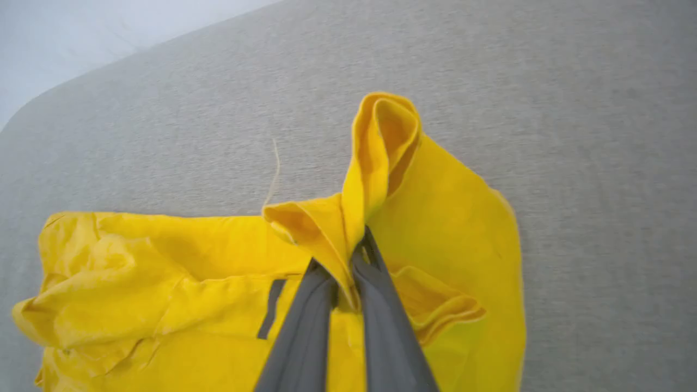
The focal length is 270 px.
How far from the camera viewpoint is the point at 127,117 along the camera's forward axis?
318 millimetres

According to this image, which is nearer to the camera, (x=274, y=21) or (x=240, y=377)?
(x=240, y=377)

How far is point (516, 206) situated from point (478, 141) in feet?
0.158

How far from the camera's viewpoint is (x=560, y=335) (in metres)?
0.132

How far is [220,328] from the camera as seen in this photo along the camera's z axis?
16.5cm

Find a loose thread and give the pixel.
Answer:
(278, 165)

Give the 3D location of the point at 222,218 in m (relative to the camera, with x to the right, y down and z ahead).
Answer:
(-0.092, 0.017, 0.197)

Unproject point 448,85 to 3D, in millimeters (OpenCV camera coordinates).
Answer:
(76, -81, 199)

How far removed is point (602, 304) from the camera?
0.131 meters

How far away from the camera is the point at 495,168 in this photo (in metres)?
0.167

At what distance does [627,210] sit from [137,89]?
0.495 metres

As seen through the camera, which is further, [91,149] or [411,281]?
[91,149]

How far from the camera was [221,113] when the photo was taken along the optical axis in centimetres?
25.8

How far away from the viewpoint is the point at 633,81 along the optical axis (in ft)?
0.544

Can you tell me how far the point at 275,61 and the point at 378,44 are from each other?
10.4 cm

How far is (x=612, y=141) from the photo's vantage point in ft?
0.508

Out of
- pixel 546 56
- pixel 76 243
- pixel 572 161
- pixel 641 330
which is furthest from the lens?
pixel 76 243

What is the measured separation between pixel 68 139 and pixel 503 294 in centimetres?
52.1
